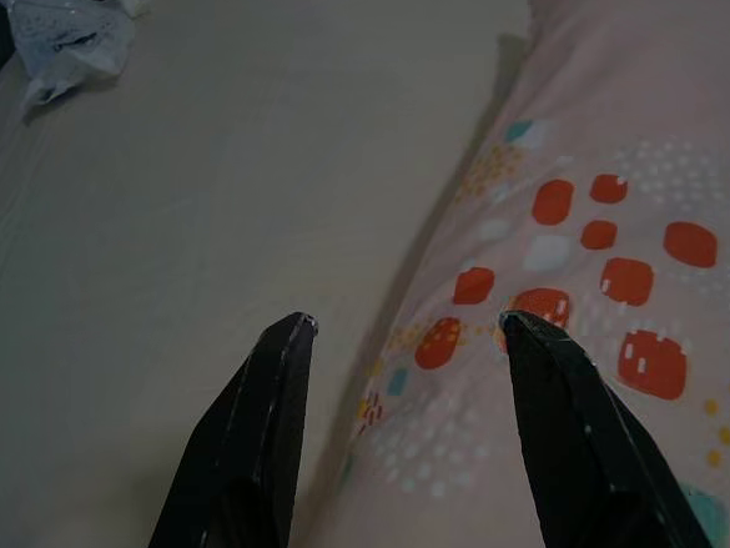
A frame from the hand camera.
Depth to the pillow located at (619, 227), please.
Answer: Estimated at 30 cm.
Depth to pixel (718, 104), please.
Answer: Estimated at 35 cm.
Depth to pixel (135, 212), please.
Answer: Estimated at 56 cm.
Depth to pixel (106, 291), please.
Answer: Estimated at 50 cm.
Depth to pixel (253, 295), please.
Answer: Estimated at 47 cm.
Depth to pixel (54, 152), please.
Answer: Estimated at 63 cm.
